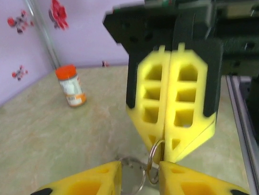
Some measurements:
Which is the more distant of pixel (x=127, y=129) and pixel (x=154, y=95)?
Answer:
pixel (x=127, y=129)
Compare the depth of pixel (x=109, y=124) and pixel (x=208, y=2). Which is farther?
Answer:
pixel (x=109, y=124)
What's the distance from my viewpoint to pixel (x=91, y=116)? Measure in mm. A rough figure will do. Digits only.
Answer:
476
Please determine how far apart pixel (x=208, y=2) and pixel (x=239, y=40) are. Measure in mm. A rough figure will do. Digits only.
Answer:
32
